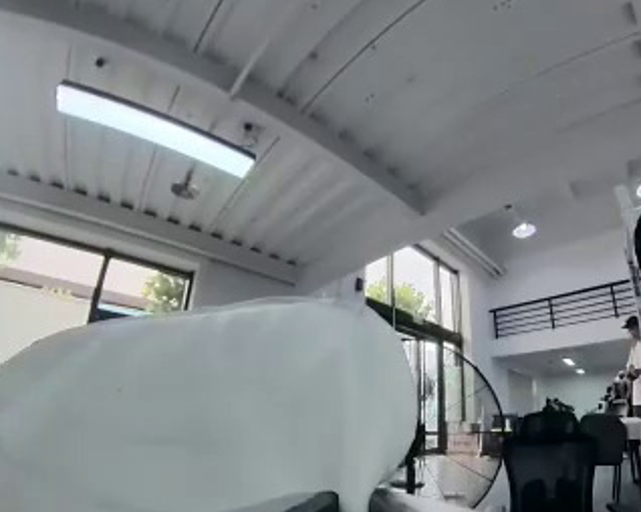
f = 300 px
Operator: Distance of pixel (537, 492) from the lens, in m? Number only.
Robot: 1.118
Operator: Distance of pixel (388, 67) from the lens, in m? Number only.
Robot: 1.826
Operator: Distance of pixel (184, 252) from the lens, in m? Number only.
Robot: 3.577
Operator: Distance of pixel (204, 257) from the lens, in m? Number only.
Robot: 3.673
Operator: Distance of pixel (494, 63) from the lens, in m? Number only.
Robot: 1.640
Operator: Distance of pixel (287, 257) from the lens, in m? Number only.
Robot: 4.077
